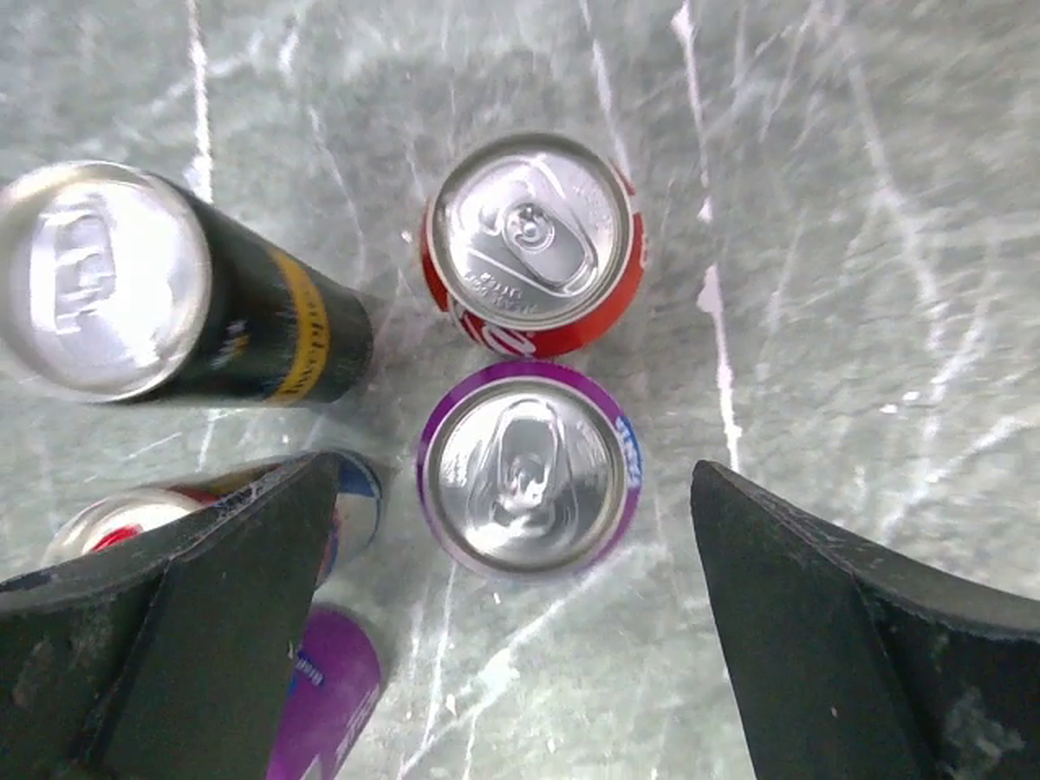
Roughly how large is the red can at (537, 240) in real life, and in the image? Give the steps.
True size ≈ 6.0 cm
Edges: (472, 339), (596, 154)
Size in pixels = √((596 - 472)² + (339 - 154)²) = 223 px
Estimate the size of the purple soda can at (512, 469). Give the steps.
True size ≈ 6.1 cm
Edges: (416, 469), (641, 469)
Size in pixels = 641 - 416 = 225 px
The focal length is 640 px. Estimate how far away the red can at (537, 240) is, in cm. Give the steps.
Distance = focal length · true size / size in pixels = 640 · 6.0 / 223 = 17.2 cm
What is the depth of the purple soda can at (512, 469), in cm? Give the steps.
Distance = focal length · true size / size in pixels = 640 · 6.1 / 225 = 17.4 cm
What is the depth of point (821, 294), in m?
0.276
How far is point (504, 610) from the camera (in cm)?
28.3
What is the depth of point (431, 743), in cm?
28.4
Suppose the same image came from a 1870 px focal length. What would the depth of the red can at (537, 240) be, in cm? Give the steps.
Distance = focal length · true size / size in pixels = 1870 · 6.0 / 223 = 50.3 cm
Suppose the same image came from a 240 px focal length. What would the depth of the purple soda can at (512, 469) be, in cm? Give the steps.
Distance = focal length · true size / size in pixels = 240 · 6.1 / 225 = 6.5 cm
